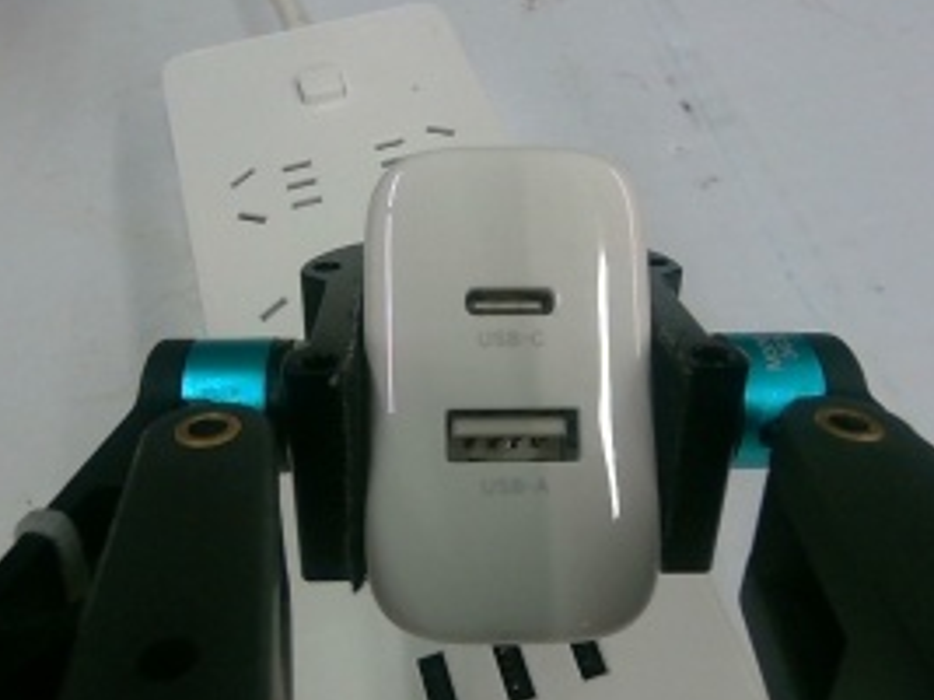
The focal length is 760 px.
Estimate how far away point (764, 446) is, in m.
0.088
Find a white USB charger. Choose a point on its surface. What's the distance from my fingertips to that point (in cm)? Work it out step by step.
Where the fingertips would meet: at (482, 393), depth: about 11.2 cm
White USB charger: at (505, 393), depth: about 9.4 cm
Ahead = object depth - fingertip depth = 9.4 - 11.2 = -1.8 cm
Right of the fingertips: about 0.1 cm
Down from the fingertips: about -0.1 cm
Distance = sqrt(ahead^2 + right^2 + down^2) = sqrt((-1.8)^2 + 0.1^2 + (-0.1)^2) = 1.8 cm
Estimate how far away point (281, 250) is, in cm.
18.6
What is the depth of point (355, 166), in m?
0.199
